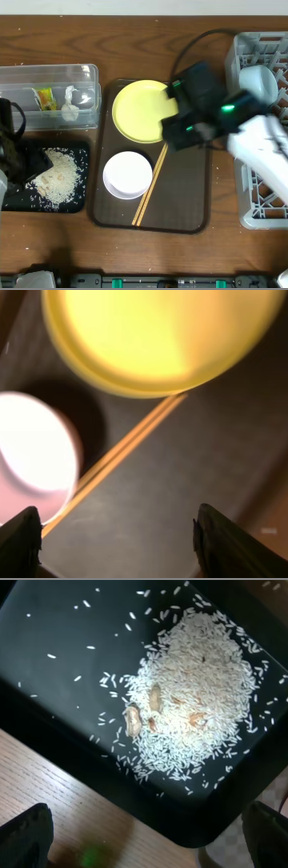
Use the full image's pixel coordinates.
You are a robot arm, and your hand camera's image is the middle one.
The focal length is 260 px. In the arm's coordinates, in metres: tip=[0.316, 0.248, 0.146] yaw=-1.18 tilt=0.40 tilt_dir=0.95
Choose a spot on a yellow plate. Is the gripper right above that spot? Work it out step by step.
Yellow plate: pixel (156, 330)
Spot straight below the gripper: (150, 455)
Offset right in the image: about 0.004 m
Offset up in the image: about 0.112 m
Image right, in the arm's axes = (cos(yaw), sin(yaw)) = (cos(-1.18), sin(-1.18)) = (0.381, -0.925)
Image up, in the arm's axes = (-sin(yaw), cos(yaw)) = (0.925, 0.381)
Move = offset right * image right + offset up * image up = 0.004 * (0.381, -0.925) + 0.112 * (0.925, 0.381) = (0.105, 0.039) m
Goal = tip + move = (0.316, 0.248) + (0.105, 0.039) = (0.421, 0.287) m
Length of the move = sqrt(0.105^2 + 0.039^2) = 0.112 m
Lined up (within 0.02 m)? 0.112 >= 0.02, so no
